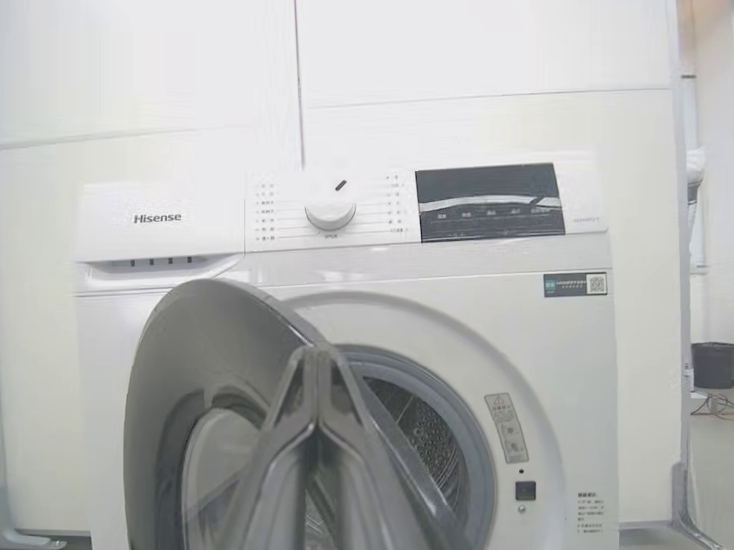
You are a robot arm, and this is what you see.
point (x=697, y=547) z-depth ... 45 inches
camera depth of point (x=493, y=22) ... 45 inches
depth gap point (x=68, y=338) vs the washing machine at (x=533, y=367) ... 19 inches
